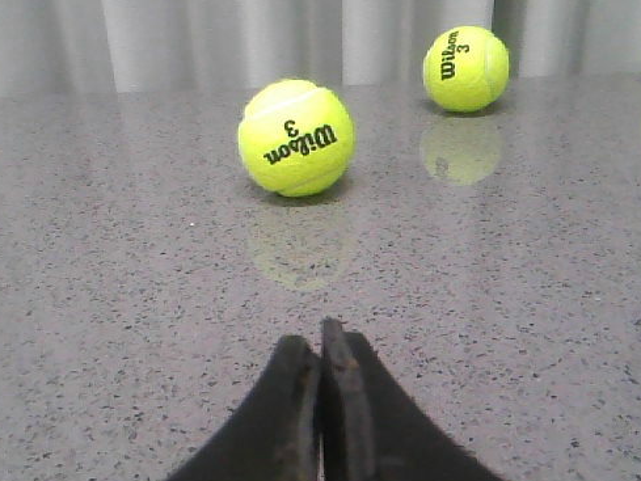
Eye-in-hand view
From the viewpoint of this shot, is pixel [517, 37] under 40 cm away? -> nope
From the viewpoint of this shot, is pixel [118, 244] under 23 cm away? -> nope
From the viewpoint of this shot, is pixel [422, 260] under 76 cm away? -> yep
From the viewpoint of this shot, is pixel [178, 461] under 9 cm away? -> nope
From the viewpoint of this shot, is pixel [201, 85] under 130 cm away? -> yep
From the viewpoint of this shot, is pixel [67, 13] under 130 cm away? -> yep
